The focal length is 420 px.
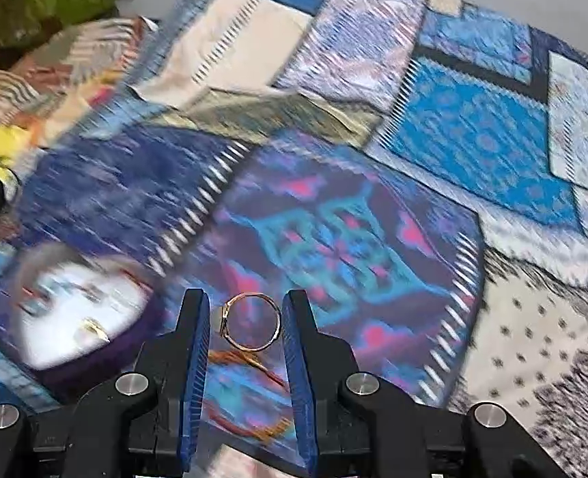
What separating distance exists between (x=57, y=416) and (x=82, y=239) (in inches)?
10.20

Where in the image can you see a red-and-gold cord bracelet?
(252, 391)

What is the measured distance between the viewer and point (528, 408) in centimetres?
21.5

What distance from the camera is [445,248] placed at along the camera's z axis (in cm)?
29.5

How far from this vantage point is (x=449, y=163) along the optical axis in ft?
1.46

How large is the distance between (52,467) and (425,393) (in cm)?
22.5

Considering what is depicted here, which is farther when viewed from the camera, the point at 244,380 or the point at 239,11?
the point at 239,11

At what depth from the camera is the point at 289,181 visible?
1.042ft

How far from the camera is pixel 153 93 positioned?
1.635 feet

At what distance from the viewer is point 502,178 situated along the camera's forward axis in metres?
0.45

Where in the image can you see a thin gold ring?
(249, 321)

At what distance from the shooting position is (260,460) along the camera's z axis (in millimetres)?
212

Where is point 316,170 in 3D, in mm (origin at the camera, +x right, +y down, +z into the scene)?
(18, -54, 330)

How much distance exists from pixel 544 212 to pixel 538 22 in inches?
42.66

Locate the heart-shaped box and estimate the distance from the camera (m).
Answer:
[77, 315], 0.233 m

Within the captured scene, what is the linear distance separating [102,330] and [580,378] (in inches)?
11.59

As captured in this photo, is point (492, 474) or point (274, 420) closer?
point (492, 474)

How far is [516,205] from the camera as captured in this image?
412 millimetres

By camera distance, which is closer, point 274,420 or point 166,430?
point 166,430

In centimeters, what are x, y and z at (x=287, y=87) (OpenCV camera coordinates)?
(-0.6, -20.1, 54.1)
